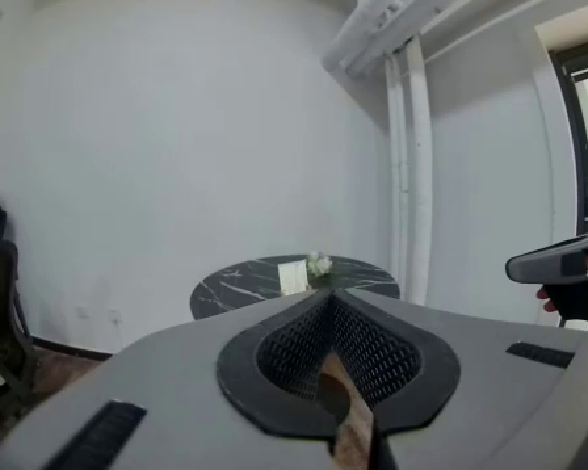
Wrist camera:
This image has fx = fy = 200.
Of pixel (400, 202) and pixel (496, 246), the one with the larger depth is pixel (400, 202).
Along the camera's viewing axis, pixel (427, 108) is 27.9 in out.
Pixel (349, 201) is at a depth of 49.2 in.
